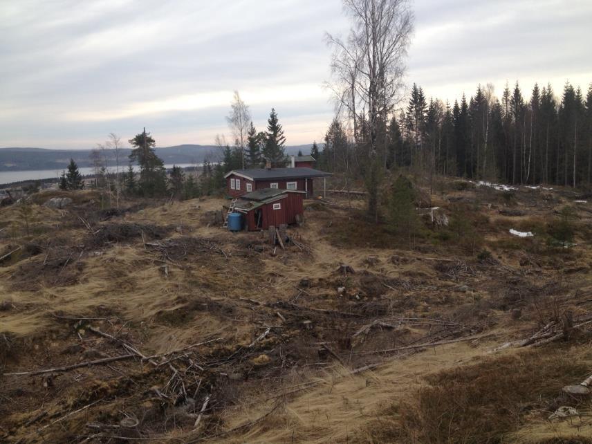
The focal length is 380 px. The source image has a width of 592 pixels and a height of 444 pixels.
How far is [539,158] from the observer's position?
4319 cm

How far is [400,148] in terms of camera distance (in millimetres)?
50406

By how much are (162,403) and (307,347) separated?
2977 mm

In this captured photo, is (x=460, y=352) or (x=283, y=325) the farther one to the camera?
(x=283, y=325)

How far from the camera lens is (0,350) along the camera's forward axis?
7.08m

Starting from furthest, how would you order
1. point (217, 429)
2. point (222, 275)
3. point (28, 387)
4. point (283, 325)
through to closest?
point (222, 275), point (283, 325), point (28, 387), point (217, 429)

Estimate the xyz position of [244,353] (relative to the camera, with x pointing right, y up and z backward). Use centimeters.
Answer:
(-102, -261, -761)

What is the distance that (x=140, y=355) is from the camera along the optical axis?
7.27 metres

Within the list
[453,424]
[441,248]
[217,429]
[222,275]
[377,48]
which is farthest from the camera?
[377,48]

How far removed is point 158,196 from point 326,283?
2896 cm

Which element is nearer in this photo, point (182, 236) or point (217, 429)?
point (217, 429)

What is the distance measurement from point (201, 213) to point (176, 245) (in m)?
8.64

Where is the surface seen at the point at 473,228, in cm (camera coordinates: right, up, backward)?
(861, -32, -1862)

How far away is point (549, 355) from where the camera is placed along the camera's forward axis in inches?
215

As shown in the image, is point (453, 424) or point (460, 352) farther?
point (460, 352)

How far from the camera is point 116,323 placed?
28.5 ft

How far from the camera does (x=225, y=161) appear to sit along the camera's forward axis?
138 feet

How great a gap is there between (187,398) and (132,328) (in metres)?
3.13

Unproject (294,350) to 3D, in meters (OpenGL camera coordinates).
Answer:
(-0.03, -2.58, -7.71)

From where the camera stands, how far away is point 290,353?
761 cm

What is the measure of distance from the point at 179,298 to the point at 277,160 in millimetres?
37235

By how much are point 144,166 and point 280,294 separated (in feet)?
109

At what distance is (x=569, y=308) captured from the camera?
745 centimetres
